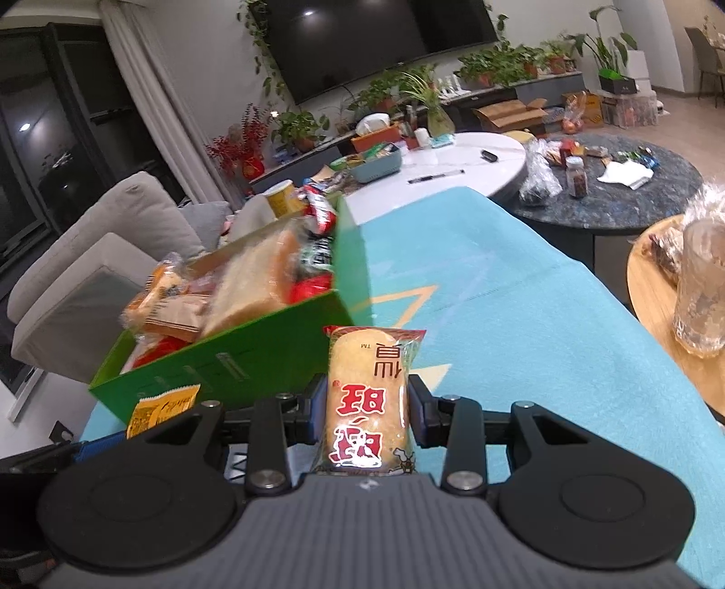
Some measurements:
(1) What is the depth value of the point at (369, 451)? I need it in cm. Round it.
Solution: 11 centimeters.
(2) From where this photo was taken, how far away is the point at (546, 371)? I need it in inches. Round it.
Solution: 7 inches.
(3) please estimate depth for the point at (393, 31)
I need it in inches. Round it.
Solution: 69 inches.
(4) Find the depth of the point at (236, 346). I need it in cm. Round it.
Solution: 20 centimeters.
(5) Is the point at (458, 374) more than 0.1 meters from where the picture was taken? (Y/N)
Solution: Y.
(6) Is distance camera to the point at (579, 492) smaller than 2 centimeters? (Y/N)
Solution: N.
